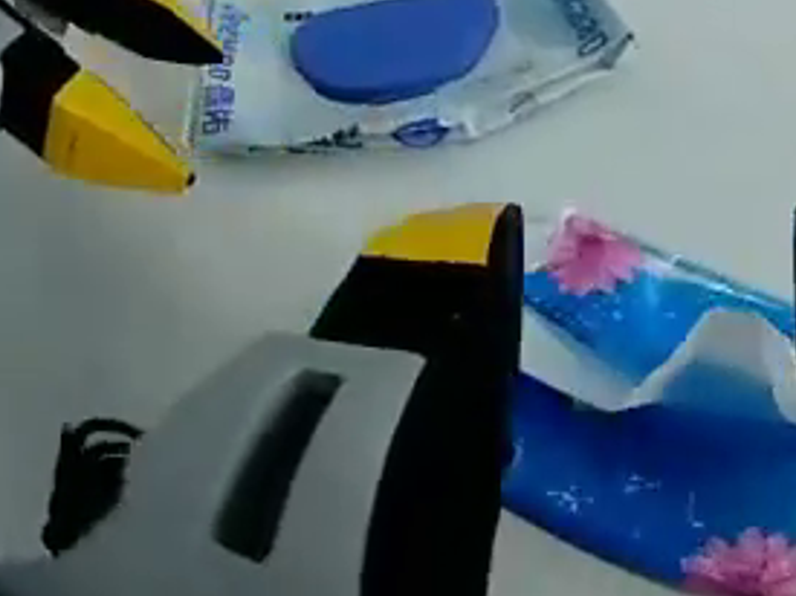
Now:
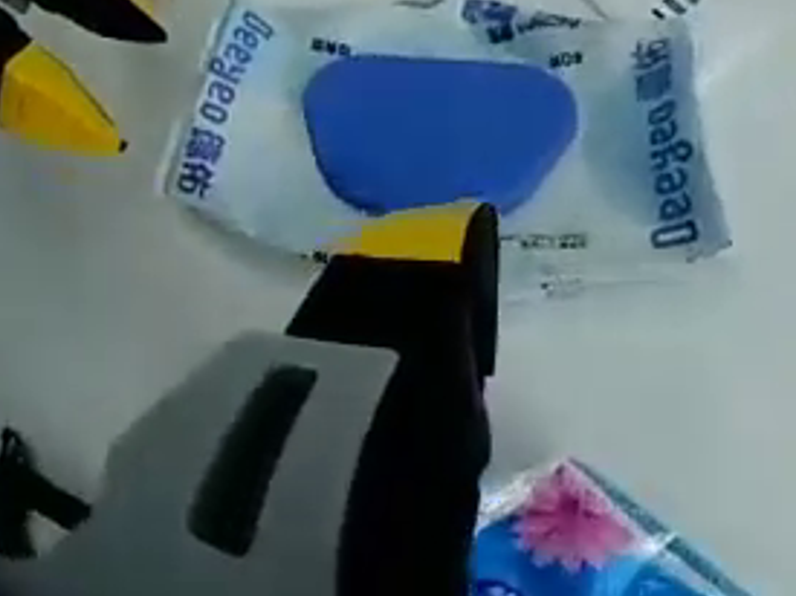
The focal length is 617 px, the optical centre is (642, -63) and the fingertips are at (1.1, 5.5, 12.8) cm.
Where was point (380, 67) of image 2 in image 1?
[342, 16]
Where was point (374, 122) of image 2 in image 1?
[348, 51]
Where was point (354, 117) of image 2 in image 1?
[331, 51]
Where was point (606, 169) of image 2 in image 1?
[530, 30]
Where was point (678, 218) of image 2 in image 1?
[591, 34]
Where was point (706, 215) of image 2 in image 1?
[610, 25]
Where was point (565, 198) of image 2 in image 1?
[505, 54]
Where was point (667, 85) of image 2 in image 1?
out of view
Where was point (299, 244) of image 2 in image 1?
[314, 140]
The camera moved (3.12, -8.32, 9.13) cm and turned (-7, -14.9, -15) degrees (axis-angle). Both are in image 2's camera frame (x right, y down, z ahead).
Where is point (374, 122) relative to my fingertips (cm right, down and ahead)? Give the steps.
Same point in image 1: (348, 51)
Lens distortion: too large to triangulate
Estimated depth ≈ 21.3 cm
Right of the camera ≈ -10.3 cm
Down from the camera ≈ 7.1 cm
From the fingertips = (right, down, depth) − fingertips = (-10.3, 7.1, 21.3) − (1.1, 5.5, 12.8) = (-11.4, 1.6, 8.5) cm
Between the fingers? no
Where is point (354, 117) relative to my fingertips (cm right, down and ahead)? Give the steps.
Same point in image 1: (331, 51)
Lens distortion: too large to triangulate
Estimated depth ≈ 21.3 cm
Right of the camera ≈ -11.2 cm
Down from the camera ≈ 7.0 cm
From the fingertips = (right, down, depth) − fingertips = (-11.2, 7.0, 21.3) − (1.1, 5.5, 12.8) = (-12.3, 1.5, 8.5) cm
Between the fingers? no
